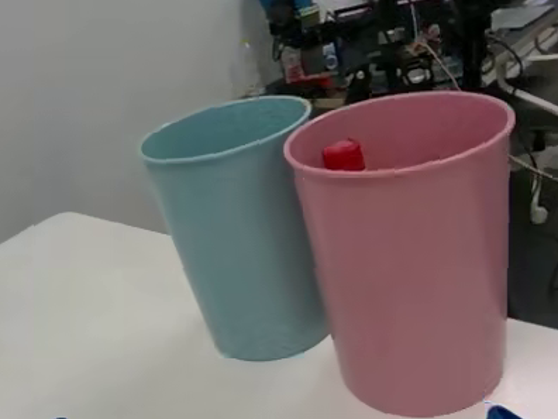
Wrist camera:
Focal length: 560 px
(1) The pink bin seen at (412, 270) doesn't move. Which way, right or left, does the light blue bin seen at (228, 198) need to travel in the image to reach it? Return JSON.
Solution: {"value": "right"}
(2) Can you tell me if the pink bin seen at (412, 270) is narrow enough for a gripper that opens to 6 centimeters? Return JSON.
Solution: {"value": false}
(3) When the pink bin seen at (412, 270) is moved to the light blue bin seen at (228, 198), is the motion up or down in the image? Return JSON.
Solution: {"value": "up"}
